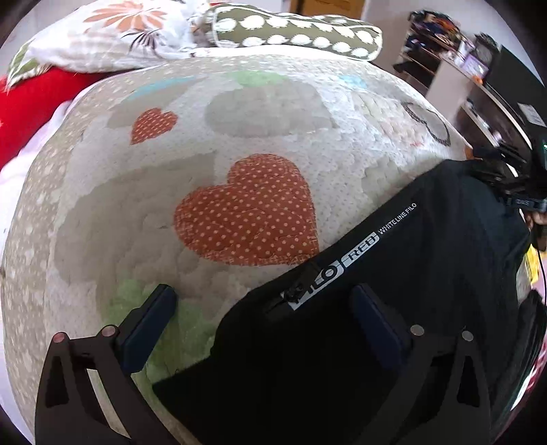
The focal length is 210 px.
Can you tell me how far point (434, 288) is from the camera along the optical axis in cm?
10.7

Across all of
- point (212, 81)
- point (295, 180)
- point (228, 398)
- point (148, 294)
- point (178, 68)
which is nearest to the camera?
point (228, 398)

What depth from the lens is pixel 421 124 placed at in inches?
8.46

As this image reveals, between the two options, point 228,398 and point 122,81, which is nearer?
point 228,398

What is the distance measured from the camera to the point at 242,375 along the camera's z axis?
86mm

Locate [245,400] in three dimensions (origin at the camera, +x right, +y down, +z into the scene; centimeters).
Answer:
(-0.9, 8.8, 7.9)

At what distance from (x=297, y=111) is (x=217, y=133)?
85 millimetres

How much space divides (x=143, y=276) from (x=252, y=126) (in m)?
0.145

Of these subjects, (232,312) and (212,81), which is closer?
(232,312)

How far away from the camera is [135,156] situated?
0.483 ft

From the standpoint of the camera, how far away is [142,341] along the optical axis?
0.068 meters

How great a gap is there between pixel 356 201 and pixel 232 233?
9.0cm

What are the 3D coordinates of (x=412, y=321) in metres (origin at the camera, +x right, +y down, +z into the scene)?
(0.093, 0.061, 0.098)

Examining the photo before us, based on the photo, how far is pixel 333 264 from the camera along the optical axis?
11.3 centimetres

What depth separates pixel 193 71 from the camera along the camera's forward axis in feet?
0.742

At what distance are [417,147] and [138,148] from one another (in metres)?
0.289

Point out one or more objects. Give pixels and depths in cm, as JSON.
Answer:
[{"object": "large orange heart", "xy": [250, 218], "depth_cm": 13.0}]

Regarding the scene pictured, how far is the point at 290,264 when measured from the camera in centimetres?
11.8
